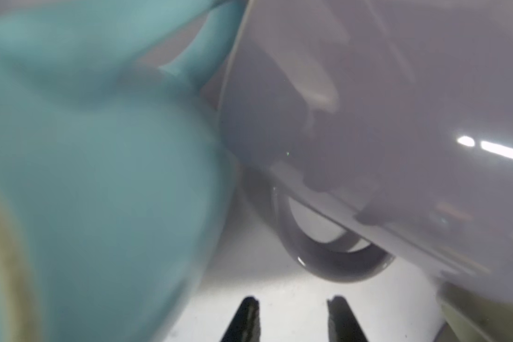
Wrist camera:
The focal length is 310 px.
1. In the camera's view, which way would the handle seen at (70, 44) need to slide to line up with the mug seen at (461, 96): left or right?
right
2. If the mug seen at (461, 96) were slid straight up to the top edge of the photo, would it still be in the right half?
yes
